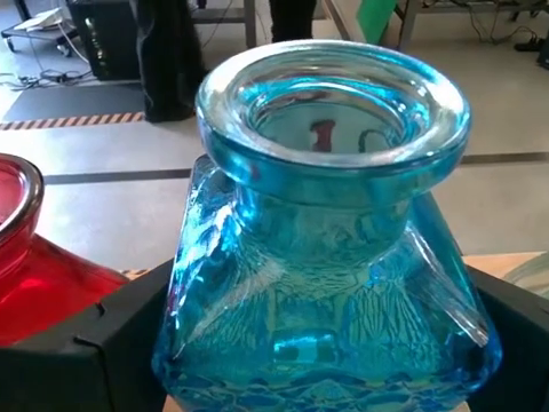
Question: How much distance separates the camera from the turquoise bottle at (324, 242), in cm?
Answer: 7.1cm

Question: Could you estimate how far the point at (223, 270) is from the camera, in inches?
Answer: 2.9in

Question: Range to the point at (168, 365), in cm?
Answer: 6.8cm

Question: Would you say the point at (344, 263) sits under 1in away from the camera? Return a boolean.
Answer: False

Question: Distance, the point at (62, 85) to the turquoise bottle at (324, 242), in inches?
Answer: 119.8in

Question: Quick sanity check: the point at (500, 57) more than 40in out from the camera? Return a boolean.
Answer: True

